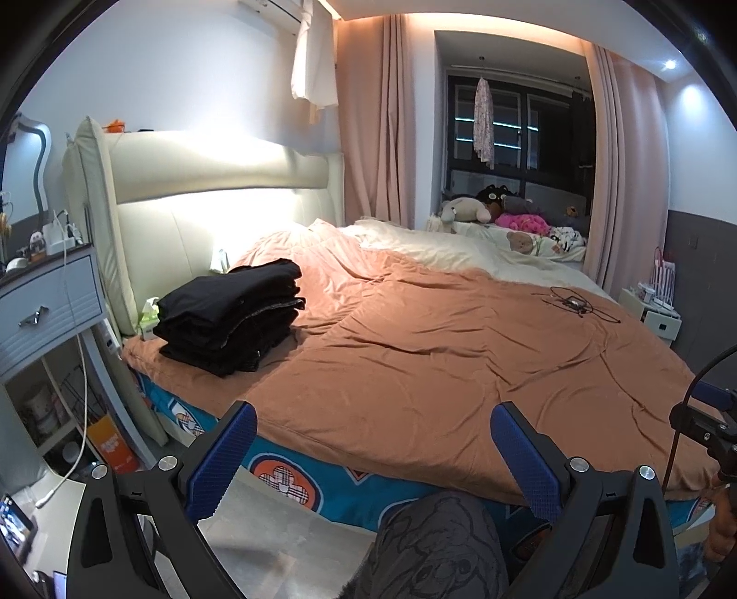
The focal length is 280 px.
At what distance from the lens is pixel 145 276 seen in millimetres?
659

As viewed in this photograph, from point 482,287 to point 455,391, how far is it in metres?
0.608

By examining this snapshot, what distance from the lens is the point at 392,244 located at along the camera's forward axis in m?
1.366

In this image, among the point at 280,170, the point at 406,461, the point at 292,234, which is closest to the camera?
the point at 406,461

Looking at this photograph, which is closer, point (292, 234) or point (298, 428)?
point (298, 428)

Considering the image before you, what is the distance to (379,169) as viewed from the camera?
1721 mm

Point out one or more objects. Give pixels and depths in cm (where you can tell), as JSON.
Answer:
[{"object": "bed", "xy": [414, 368], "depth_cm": 52.1}, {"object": "cream headboard", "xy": [207, 184], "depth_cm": 86.6}, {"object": "grey nightstand", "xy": [46, 303]}]

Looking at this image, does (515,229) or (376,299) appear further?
(515,229)

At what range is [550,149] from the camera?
1.886 metres

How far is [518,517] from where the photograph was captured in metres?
0.272

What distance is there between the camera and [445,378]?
49.1 cm

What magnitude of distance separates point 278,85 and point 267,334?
143.2 centimetres

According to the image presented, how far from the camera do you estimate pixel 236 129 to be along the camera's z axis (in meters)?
0.974

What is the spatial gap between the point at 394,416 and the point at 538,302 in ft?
2.386

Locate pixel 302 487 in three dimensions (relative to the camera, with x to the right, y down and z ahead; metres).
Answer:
(-0.111, 0.279, 0.408)

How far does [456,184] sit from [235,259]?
2.221m

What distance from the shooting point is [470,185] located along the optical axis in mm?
2316

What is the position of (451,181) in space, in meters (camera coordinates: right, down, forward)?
(0.779, -1.311, 2.381)
